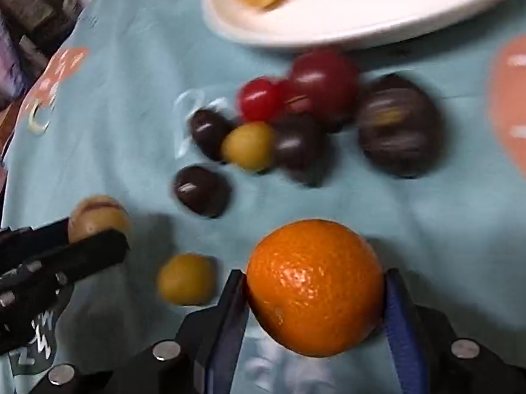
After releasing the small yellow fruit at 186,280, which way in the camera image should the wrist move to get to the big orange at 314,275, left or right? Right.
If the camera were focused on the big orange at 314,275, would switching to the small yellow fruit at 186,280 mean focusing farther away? Yes.
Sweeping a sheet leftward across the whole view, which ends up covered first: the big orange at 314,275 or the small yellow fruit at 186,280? The big orange.
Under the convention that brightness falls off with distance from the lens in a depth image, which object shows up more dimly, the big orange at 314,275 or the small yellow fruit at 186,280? The small yellow fruit.
